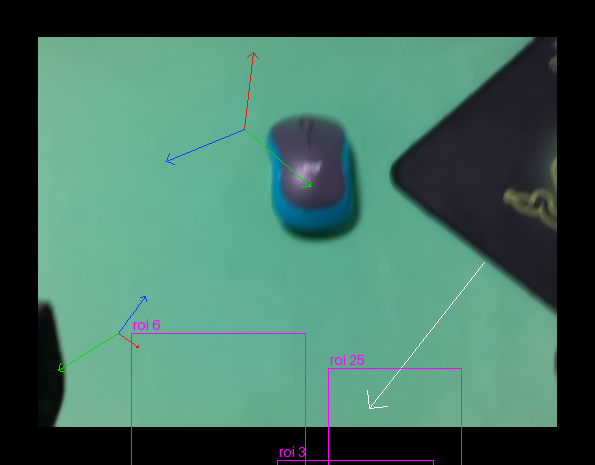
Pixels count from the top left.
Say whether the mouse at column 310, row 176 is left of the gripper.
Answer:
No.
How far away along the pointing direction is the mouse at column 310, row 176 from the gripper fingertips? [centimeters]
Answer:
27.2
